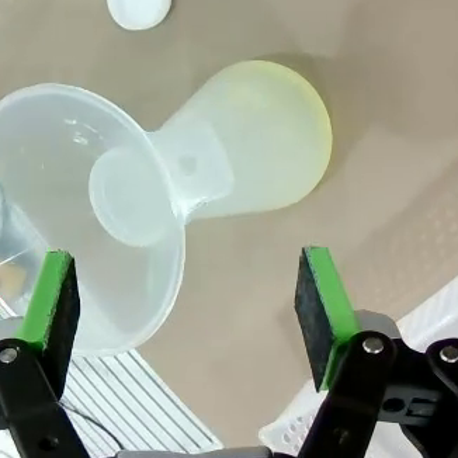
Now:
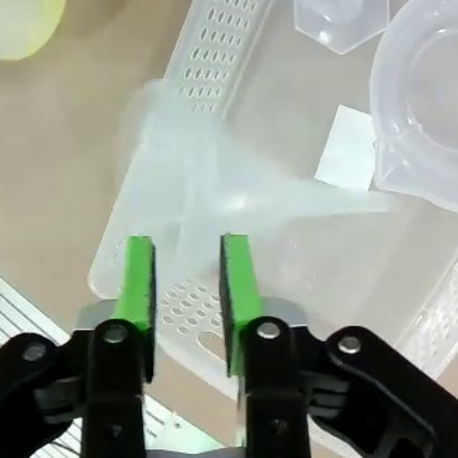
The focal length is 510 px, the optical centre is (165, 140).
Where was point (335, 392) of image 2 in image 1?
on the gripper
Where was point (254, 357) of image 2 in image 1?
on the gripper
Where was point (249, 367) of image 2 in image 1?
on the gripper
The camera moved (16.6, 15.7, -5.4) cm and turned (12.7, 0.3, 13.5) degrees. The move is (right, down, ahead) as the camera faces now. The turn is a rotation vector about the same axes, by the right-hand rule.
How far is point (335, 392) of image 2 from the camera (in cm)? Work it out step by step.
Match in image 1: it moves with the camera, so can't triangulate
Estimated depth ≈ 9.3 cm
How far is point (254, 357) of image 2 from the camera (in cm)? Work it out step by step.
Match in image 1: it moves with the camera, so can't triangulate
Estimated depth ≈ 9.3 cm
